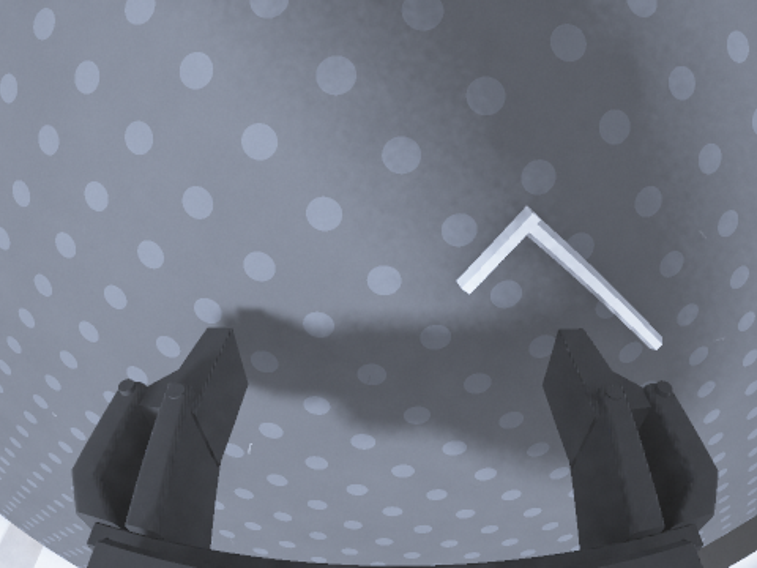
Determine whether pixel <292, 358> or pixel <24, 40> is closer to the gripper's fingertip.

pixel <292, 358>

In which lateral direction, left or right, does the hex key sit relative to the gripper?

right

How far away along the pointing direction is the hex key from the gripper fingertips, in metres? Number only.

0.009

